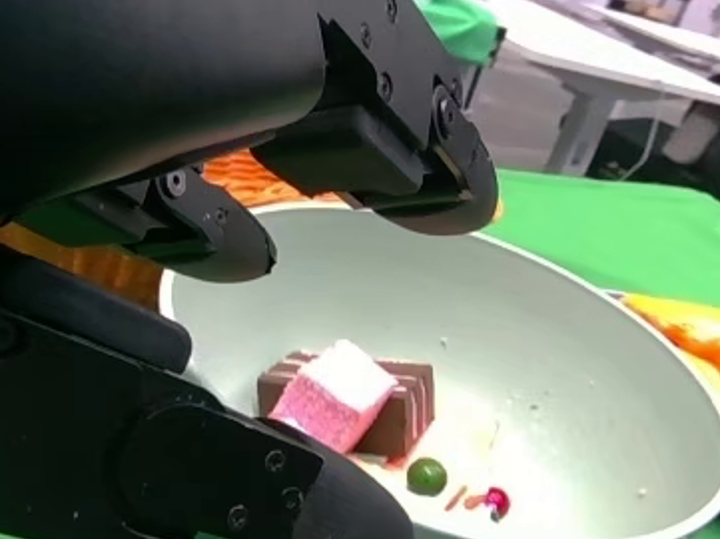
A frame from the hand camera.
<question>Let me know the depth of the spot at pixel x=26, y=404. Measure in inches. Digits only.</question>
<answer>3.9</answer>
<question>Say the depth of the spot at pixel x=108, y=38. Measure in inches. Digits only.</question>
<answer>3.0</answer>
<question>distance camera the spot at pixel x=42, y=40
Measure in inches. Digits only.</question>
<answer>2.8</answer>
